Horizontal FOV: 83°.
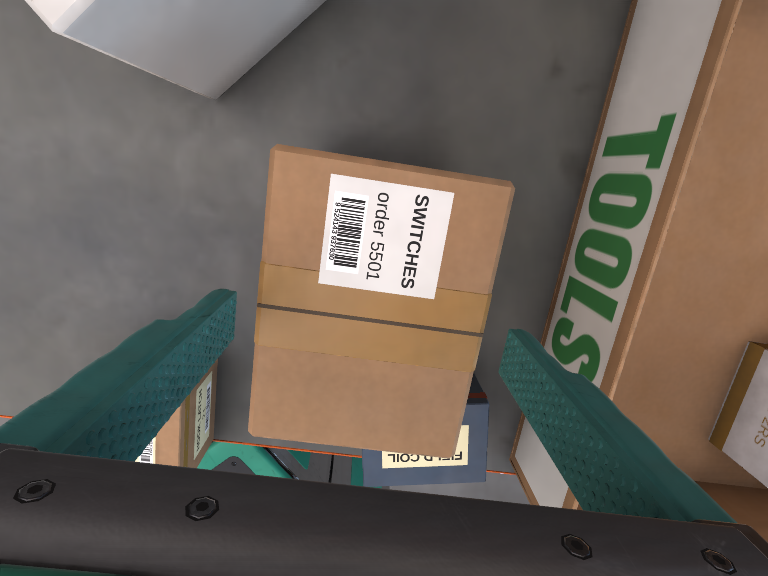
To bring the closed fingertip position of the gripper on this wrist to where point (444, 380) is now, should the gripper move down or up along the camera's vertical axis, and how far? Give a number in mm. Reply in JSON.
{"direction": "down", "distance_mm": 29}

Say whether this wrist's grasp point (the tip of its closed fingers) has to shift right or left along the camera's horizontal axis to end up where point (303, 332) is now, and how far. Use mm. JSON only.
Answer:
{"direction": "left", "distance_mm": 37}

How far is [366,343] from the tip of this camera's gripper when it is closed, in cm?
2.4

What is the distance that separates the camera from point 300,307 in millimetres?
223

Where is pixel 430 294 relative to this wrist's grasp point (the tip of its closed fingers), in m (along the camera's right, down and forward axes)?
(0.030, -0.018, 0.016)

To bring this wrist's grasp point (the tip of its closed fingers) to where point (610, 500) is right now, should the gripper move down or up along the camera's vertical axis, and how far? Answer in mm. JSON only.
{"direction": "down", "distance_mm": 36}

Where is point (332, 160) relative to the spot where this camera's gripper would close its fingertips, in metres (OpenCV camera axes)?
(-0.019, -0.082, -0.003)

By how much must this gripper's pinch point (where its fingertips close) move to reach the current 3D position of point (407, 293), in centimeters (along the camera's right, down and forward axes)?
(1.8, -1.9, 1.5)

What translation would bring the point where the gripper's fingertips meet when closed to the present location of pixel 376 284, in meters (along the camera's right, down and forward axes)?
(0.002, -0.023, 0.013)

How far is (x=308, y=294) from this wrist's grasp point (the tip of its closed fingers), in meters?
0.040

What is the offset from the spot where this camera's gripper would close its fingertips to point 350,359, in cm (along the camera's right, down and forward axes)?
(-1.2, 1.7, 2.5)

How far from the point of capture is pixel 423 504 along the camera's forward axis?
7.2 cm

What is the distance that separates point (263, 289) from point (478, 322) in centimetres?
11.3

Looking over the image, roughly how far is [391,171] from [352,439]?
148 millimetres

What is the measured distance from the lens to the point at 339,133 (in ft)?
1.277

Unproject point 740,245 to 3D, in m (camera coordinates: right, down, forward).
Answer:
(0.350, -0.042, 0.424)

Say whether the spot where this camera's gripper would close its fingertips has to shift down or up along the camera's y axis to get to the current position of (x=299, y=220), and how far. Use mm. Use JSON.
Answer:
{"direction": "up", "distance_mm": 55}

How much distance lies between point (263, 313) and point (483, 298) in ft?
0.374

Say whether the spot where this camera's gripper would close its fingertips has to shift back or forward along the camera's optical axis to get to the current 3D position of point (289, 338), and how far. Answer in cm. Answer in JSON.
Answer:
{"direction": "forward", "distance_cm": 2.0}

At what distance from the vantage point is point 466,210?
212 mm
